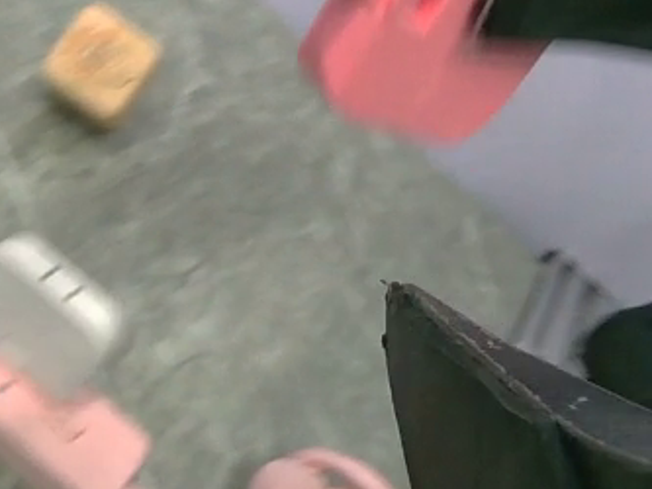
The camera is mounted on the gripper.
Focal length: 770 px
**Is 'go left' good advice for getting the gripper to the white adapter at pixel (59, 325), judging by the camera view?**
yes

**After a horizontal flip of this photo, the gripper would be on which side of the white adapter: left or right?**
left

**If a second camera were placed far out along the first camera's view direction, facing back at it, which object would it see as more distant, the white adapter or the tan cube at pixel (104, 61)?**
the white adapter

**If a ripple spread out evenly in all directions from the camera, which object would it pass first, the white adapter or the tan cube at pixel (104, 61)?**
the white adapter

